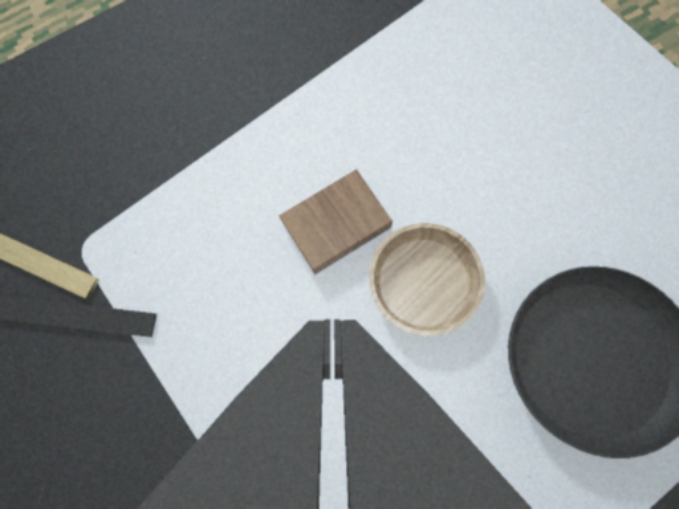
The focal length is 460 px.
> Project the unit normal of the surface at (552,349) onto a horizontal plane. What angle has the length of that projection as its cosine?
about 90 degrees
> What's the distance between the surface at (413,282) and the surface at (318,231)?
about 79 mm
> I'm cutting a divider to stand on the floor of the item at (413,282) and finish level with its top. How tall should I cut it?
about 16 mm
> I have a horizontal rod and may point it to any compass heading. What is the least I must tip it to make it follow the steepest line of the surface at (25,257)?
about 0 degrees
